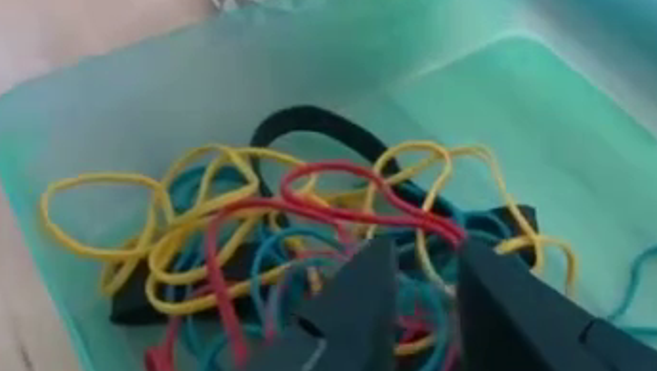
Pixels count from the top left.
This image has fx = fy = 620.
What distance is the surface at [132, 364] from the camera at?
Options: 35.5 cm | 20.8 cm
20.8 cm
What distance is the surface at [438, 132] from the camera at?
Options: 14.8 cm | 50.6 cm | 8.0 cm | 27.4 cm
27.4 cm
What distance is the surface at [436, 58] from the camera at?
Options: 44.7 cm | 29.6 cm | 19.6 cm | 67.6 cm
29.6 cm
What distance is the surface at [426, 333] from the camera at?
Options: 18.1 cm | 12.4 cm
18.1 cm
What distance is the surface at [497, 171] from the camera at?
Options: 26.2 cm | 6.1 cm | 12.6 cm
26.2 cm
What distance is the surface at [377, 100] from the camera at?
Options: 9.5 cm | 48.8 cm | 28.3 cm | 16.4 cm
28.3 cm
